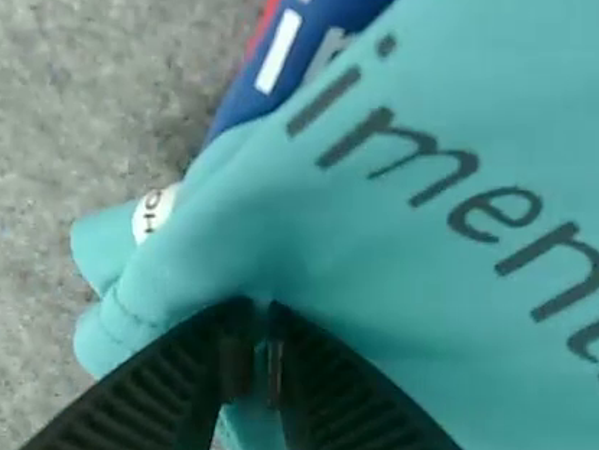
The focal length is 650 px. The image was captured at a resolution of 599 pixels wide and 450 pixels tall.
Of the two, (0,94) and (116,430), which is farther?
(0,94)

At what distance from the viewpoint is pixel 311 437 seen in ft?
0.310

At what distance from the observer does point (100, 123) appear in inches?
5.13

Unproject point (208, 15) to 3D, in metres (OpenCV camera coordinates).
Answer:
(-0.016, -0.037, 0.115)

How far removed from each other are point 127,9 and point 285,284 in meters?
0.057

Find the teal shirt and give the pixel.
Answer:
(472, 153)

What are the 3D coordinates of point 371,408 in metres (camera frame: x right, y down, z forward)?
(0.011, 0.028, 0.100)

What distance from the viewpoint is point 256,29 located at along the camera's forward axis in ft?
0.375

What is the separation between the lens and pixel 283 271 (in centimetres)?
11.7

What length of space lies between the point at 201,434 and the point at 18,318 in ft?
0.261

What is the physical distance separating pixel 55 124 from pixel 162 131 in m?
0.022

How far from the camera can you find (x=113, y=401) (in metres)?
0.098

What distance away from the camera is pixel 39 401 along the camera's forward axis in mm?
180

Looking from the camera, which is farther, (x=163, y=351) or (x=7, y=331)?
(x=7, y=331)

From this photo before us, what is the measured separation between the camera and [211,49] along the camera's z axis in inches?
4.68

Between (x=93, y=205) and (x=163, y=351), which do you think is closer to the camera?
(x=163, y=351)

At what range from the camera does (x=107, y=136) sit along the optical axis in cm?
13.2
